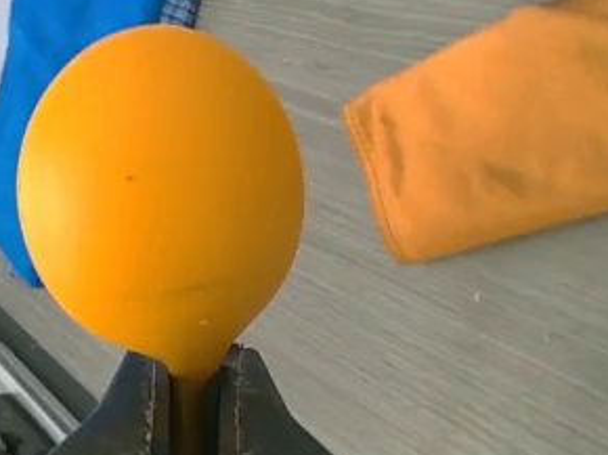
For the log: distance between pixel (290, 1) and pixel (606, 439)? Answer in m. 0.270 metres
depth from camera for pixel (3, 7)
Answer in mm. 710 millimetres
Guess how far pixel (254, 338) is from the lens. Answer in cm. 44.1 centimetres
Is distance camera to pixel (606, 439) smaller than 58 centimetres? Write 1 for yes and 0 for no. 1
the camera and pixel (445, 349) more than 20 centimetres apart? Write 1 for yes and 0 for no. 1
